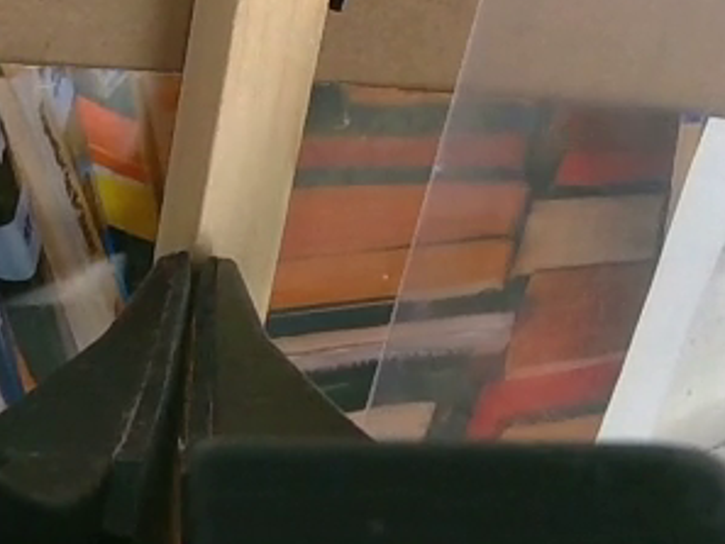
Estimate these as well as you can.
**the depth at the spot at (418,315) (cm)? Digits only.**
19.8

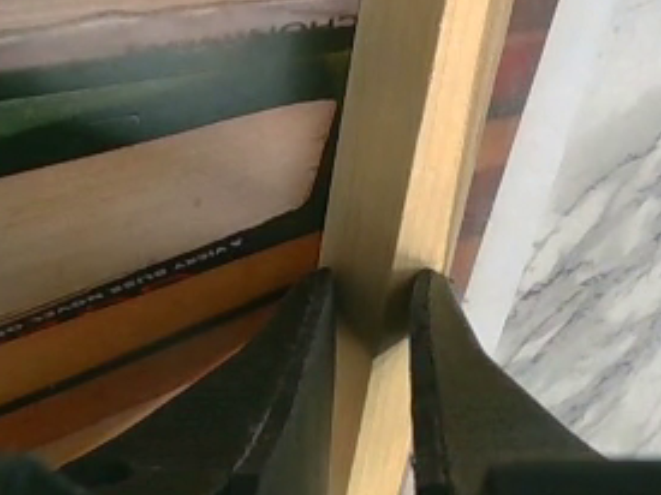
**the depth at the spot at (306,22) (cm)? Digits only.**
12.5

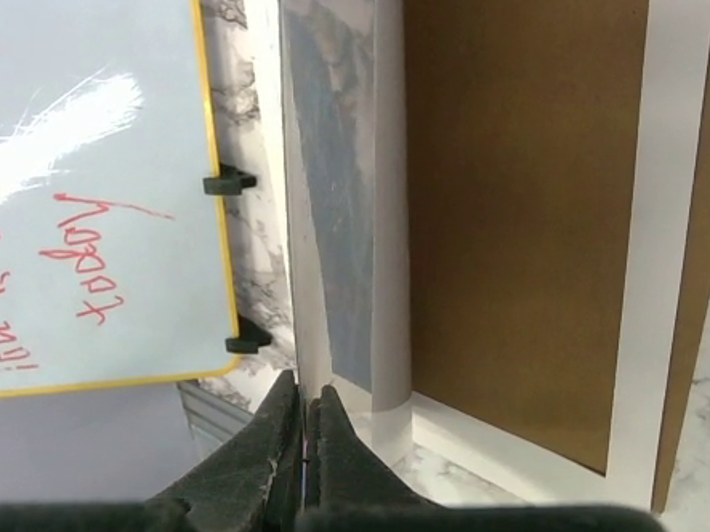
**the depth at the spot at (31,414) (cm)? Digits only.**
68.1

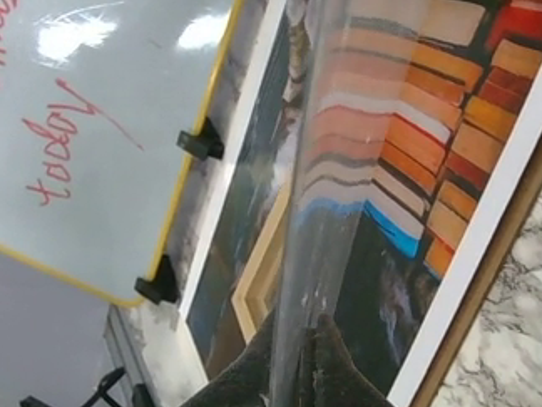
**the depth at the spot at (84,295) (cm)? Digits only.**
86.3

